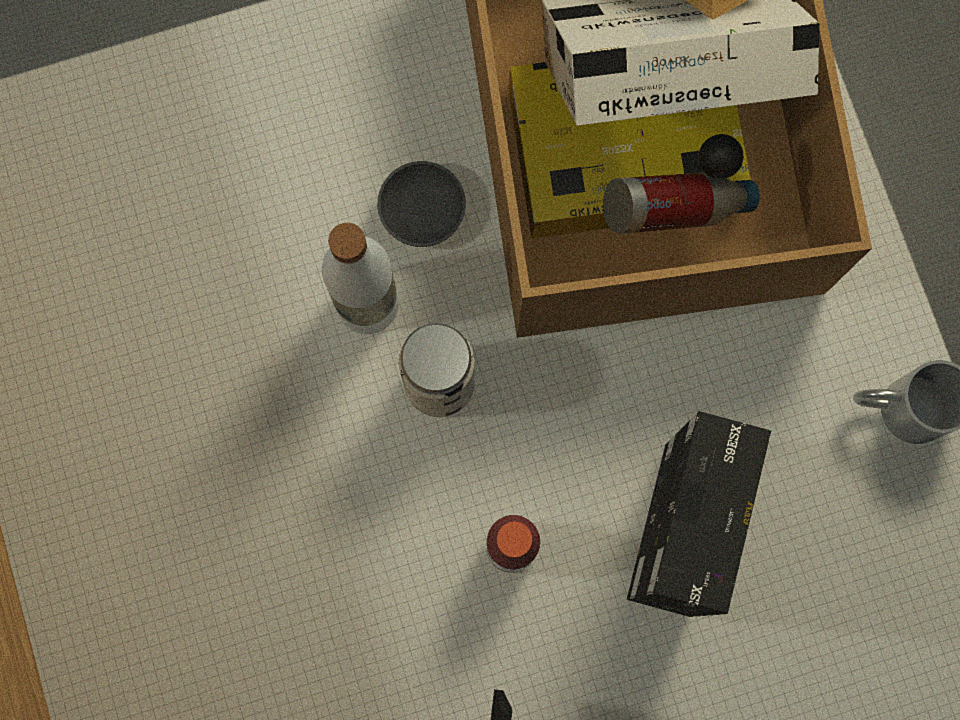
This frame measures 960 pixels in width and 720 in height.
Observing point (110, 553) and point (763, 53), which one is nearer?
point (763, 53)

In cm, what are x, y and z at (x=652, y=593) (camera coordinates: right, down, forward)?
(13.6, 18.4, 115.7)

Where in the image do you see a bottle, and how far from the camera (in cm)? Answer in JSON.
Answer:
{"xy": [359, 280], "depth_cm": 123.9}

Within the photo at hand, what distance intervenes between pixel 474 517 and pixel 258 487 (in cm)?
20.4

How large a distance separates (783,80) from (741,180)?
12.8 cm

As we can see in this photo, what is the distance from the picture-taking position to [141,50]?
1.455 metres

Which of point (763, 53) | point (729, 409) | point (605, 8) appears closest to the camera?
point (763, 53)

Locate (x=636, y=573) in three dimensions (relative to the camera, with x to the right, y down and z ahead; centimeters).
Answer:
(14.2, 19.3, 132.8)

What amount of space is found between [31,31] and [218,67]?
1.011 metres

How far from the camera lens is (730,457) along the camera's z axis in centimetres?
116.9

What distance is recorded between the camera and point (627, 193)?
127.0 cm

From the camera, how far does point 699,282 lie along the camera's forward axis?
127.7 centimetres

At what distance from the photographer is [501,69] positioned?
1.449 m

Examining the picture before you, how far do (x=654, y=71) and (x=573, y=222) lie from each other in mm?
201

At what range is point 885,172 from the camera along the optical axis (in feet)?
7.505

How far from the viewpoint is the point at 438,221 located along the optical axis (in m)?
1.419

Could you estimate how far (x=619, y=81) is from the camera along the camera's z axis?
1221mm

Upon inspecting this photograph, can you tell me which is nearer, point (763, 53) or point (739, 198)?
point (763, 53)

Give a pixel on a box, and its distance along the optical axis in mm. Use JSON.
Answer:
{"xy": [676, 56], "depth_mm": 1216}
